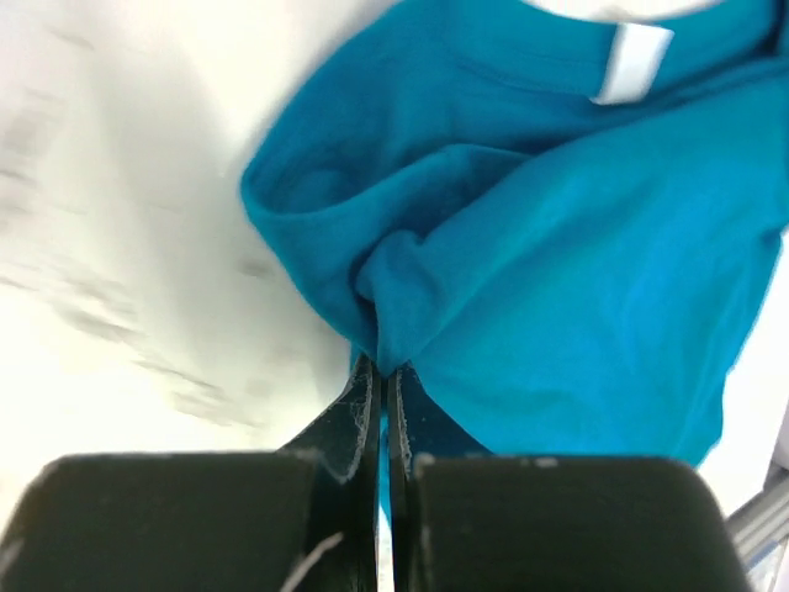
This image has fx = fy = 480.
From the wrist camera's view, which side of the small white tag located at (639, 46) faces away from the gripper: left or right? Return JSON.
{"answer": "right"}
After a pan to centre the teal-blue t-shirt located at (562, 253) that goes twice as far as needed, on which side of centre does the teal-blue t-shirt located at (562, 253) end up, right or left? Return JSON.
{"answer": "left"}
